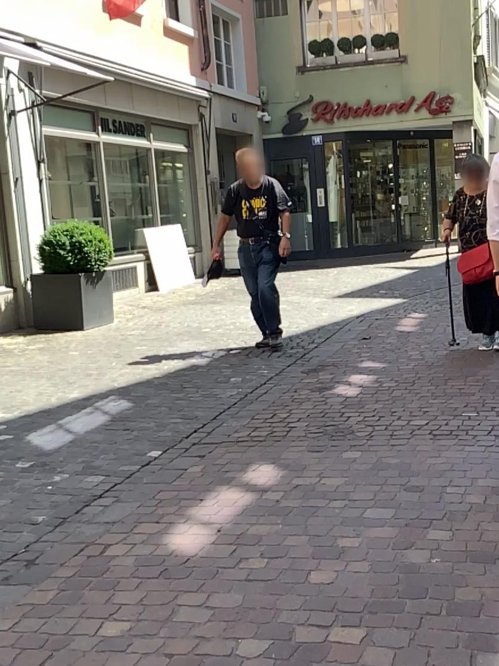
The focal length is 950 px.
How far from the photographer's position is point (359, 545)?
11.5 ft

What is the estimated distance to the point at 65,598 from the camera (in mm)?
3282

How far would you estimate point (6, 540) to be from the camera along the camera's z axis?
3.94 metres

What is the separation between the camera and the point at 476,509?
3801mm

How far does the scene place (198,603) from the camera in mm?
3132
